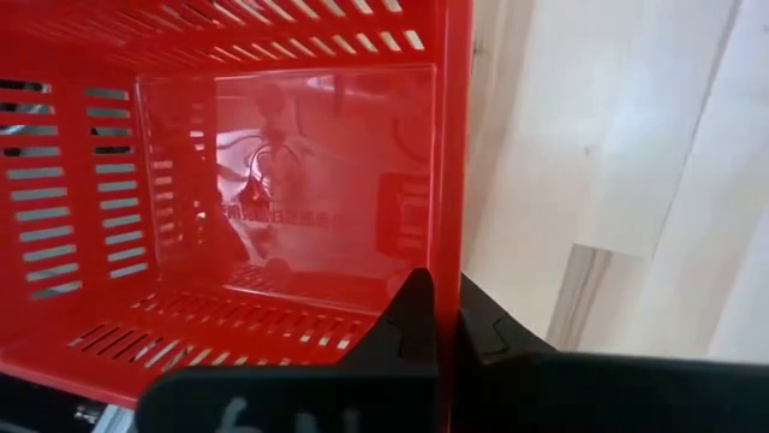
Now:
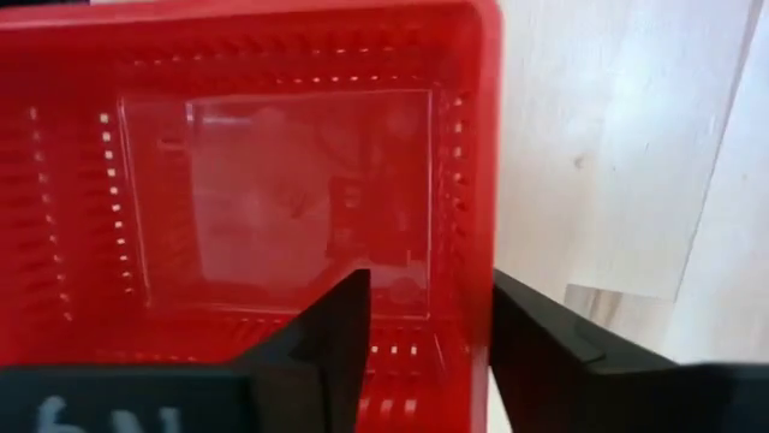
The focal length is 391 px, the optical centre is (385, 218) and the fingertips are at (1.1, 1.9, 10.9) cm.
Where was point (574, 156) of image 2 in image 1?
[584, 147]
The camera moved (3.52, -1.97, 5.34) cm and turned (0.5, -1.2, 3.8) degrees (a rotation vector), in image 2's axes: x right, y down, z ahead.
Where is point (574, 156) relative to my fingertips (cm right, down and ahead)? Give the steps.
Match in image 1: (584, 147)
Lens distortion: small
Without the rotation = (584, 147) rotated by (-0.5, 1.2, -3.8) degrees = (589, 136)
Parallax in y = 136 - 156 = -20 px
Pixels from centre = 136 - 218 = -82 px
Depth = (focal length * move down - pixels from centre * move ahead) / parallax = (391 * (-1.97) - (-82) * 5.34) / (-20) = (-770.27 - (-437.88)) / (-20) = -332.39 / (-20) = 16.6 cm
Right of the camera = (x - centre x) * depth / focal length = (574 - 385) * 16.6 / 391 = 8.0 cm
Down from the camera = (y - centre y) * depth / focal length = (156 - 218) * 16.6 / 391 = -2.6 cm
From the fingertips = (right, down, depth) - fingertips = (8.0, -2.6, 16.6) - (1.1, 1.9, 10.9) = (6.9, -4.5, 5.7) cm
Is that point where the fingertips would close? no
